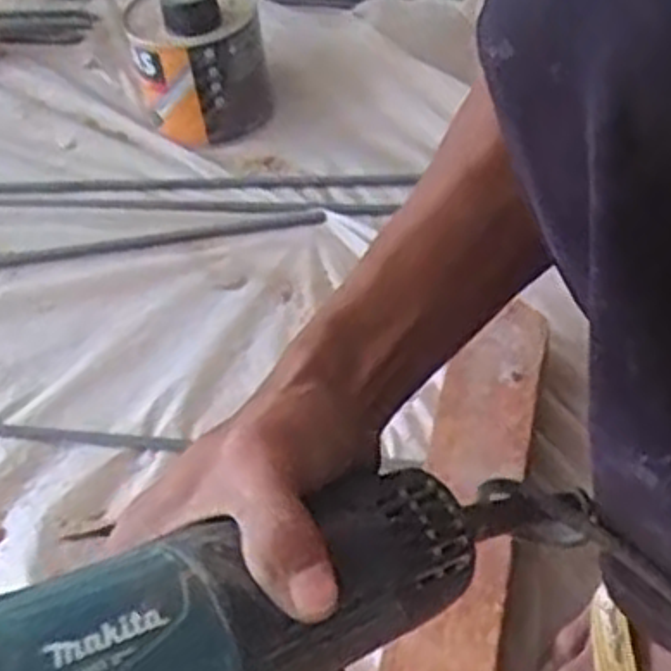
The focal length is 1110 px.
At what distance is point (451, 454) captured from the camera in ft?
1.875

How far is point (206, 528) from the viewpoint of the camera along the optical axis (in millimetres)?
342

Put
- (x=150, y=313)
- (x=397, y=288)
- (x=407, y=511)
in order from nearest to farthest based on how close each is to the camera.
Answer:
(x=407, y=511) < (x=397, y=288) < (x=150, y=313)

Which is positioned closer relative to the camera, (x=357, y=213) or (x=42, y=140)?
(x=357, y=213)

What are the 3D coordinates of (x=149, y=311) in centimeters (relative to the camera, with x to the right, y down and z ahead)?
(-12.2, -1.6, 73.6)

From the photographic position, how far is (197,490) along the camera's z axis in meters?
0.358

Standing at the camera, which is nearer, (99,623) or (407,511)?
(99,623)

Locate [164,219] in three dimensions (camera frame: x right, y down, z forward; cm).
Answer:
(-12.2, -8.2, 80.5)

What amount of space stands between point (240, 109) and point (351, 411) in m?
0.514

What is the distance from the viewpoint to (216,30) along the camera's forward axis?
81.8 cm

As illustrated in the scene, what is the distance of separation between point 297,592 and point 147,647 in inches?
1.78

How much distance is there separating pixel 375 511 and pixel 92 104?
25.97 inches

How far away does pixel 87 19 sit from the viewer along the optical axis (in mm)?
1041

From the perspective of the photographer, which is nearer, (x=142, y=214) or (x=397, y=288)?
(x=397, y=288)

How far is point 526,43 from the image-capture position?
0.236 meters

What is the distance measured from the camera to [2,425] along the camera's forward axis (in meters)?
0.676

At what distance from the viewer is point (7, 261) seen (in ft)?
2.586

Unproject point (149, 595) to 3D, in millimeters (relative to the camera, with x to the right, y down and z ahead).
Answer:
(-53, 74, 312)

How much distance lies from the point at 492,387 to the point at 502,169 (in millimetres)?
184

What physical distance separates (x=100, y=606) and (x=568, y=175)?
0.562 feet

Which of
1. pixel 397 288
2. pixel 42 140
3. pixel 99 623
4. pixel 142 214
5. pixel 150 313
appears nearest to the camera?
pixel 99 623

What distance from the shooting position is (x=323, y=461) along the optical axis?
1.180ft

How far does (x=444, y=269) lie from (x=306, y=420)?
9.5 cm
